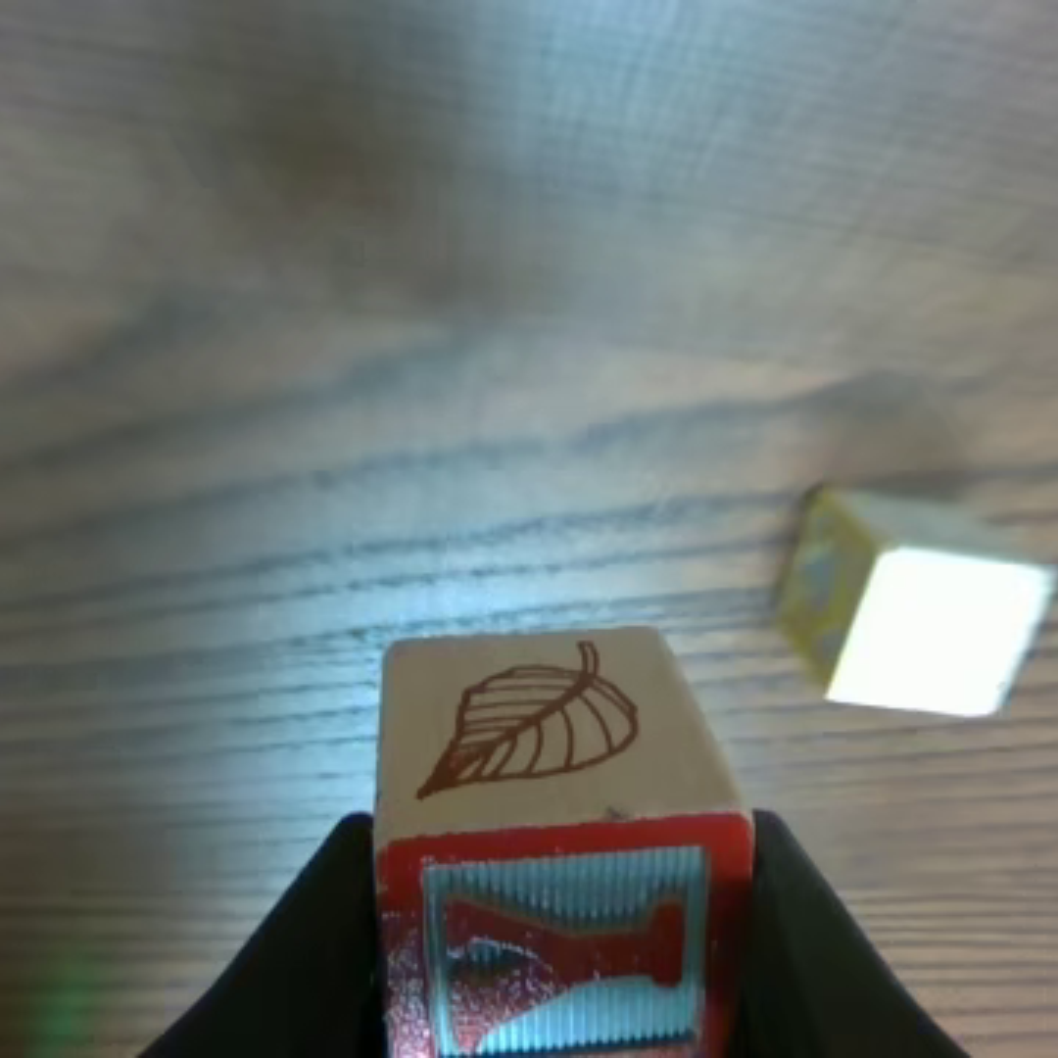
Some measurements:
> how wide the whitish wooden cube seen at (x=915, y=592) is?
around 0.042 m
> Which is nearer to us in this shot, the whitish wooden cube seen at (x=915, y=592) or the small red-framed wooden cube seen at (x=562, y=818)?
the small red-framed wooden cube
